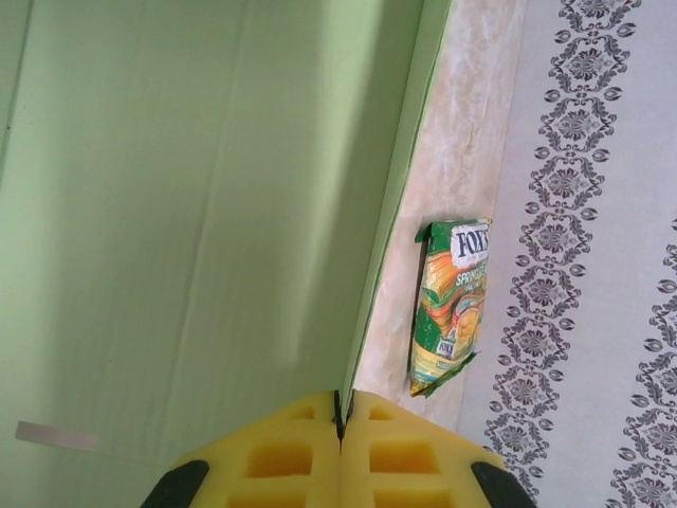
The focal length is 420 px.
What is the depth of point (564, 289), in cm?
44.6
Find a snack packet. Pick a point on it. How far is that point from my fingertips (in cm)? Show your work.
Where the fingertips would meet: at (341, 415), depth ≈ 9.3 cm
Snack packet: at (452, 291), depth ≈ 33.6 cm
Ahead = object depth - fingertip depth = 33.6 - 9.3 = 24.3 cm
Right of the fingertips ≈ 9.1 cm
Down from the fingertips ≈ -0.9 cm
Straight-line distance = sqrt(ahead^2 + right^2 + down^2) = sqrt(24.3^2 + 9.1^2 + (-0.9)^2) = 26.0 cm
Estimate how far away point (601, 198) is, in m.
0.421
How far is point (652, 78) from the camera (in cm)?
39.0
